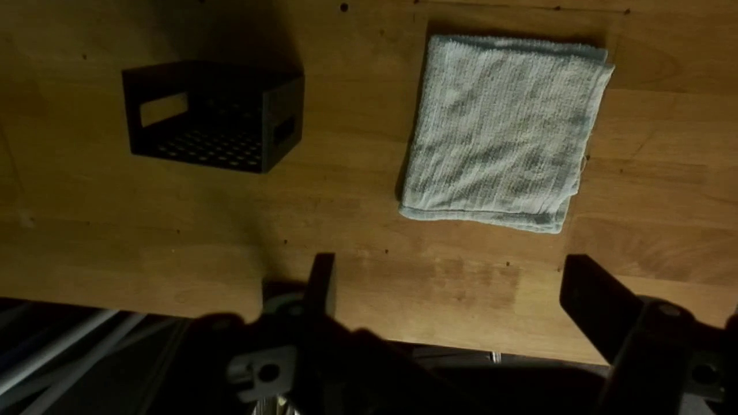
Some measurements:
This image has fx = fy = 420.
Input: To bring the black box at (237, 130) to the white towel at (514, 90), is the motion to the right or to the left in the image? Return JSON.
Output: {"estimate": "right"}
Input: Is the white towel at (514, 90) narrow enough for fingers limited to a 20 inches opening? Return JSON.
Output: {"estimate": true}
